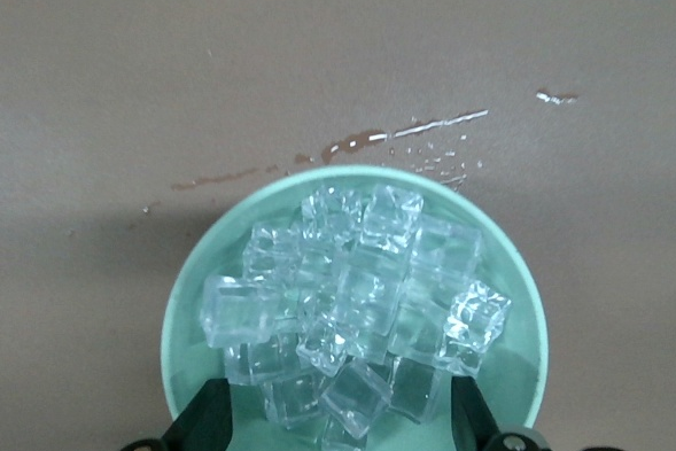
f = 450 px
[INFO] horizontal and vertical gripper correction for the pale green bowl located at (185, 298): Left 5.3 cm; up 3.7 cm.
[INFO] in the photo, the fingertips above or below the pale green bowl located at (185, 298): Below.
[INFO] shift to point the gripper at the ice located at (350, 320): Right 0.3 cm; up 2.2 cm.
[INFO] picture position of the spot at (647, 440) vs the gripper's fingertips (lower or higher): Lower.
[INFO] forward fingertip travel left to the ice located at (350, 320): 1.6 cm.
